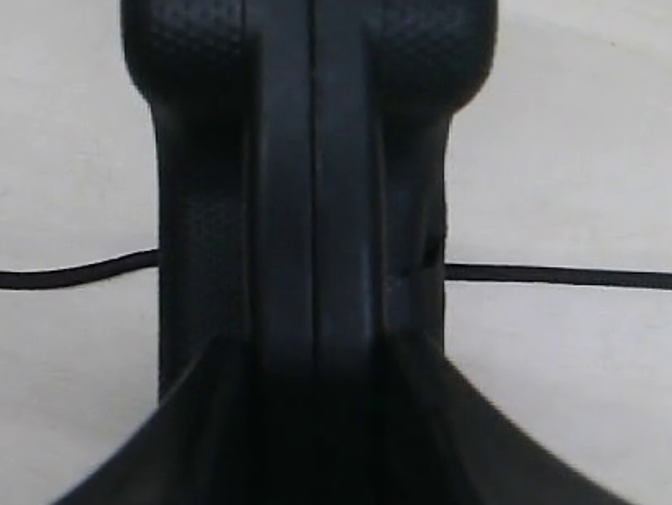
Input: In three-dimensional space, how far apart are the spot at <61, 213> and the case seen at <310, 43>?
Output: The distance is about 0.243 m.
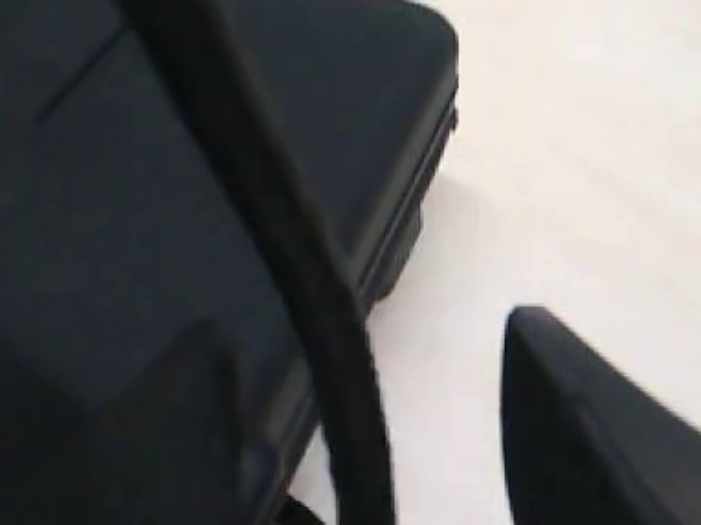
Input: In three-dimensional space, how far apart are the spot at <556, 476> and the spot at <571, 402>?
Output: The distance is about 0.009 m.
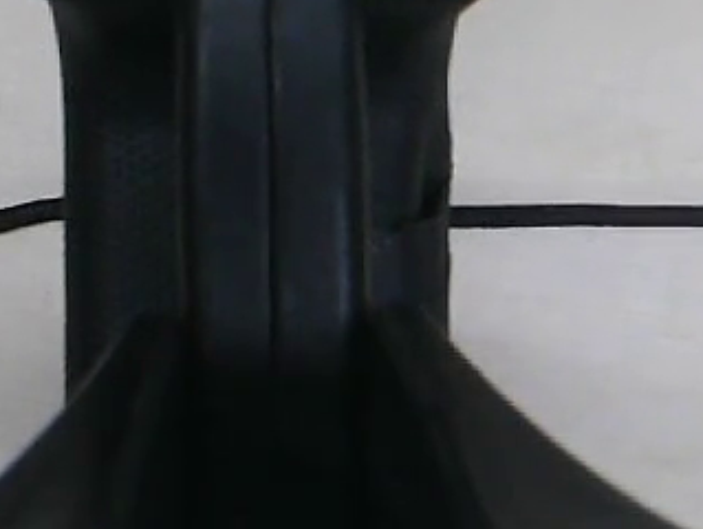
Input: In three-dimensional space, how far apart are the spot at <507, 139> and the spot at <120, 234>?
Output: The distance is about 0.225 m.
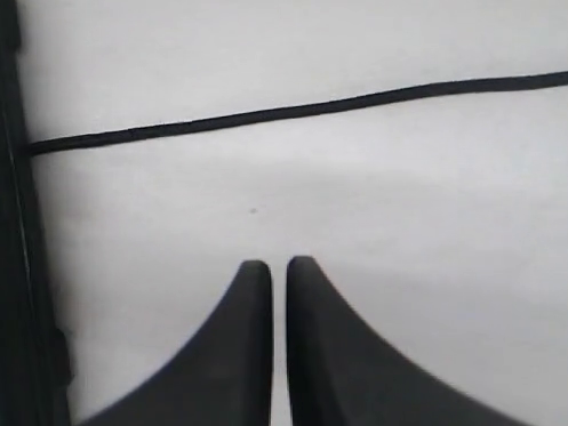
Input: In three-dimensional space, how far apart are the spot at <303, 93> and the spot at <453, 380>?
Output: The distance is about 0.159 m.
